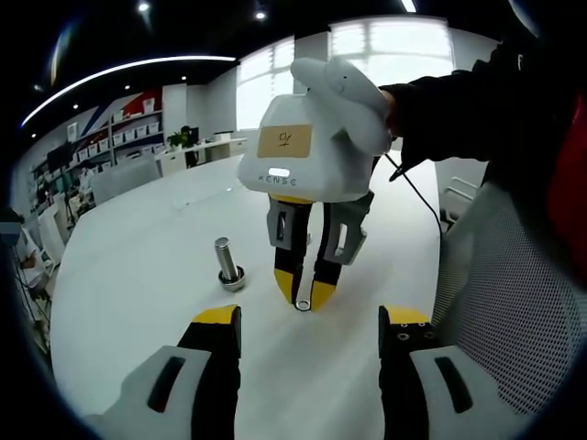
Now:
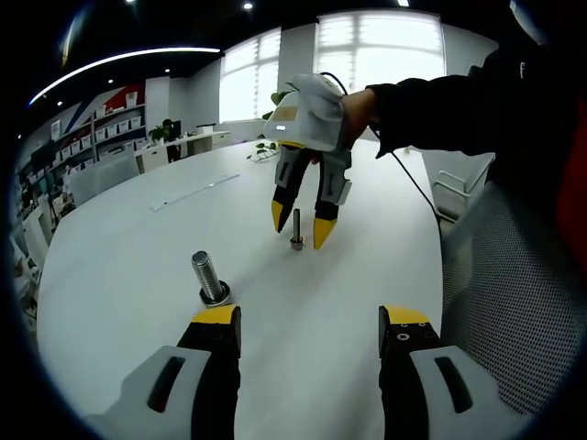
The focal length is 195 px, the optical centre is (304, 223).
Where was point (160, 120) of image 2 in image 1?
[178, 126]
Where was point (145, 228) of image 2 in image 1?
[168, 225]
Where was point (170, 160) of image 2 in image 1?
[188, 166]
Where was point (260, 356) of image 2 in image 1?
[266, 329]
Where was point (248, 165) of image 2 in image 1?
hidden
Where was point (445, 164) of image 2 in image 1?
[458, 171]
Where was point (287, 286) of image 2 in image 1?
hidden
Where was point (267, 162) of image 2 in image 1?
hidden
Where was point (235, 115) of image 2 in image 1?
[252, 124]
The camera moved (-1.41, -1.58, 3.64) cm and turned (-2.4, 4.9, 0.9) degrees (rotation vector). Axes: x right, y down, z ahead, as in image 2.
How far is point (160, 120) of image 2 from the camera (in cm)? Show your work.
In image 1: (178, 126)
Lens distortion: too large to triangulate
Depth by eye ≈ 344.8 cm
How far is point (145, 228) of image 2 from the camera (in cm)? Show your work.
In image 1: (168, 225)
Lens distortion: too large to triangulate
Depth by eye ≈ 30.2 cm
